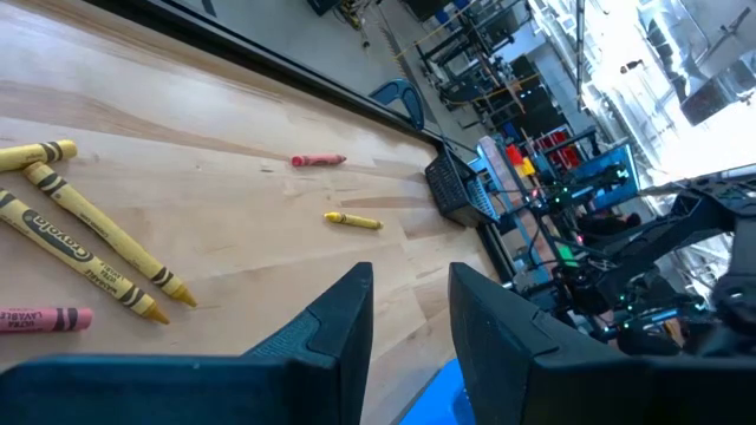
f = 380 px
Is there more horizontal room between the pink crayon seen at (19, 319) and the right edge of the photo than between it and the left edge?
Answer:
yes
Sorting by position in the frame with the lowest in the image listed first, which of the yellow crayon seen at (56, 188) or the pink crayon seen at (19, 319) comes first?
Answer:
the pink crayon
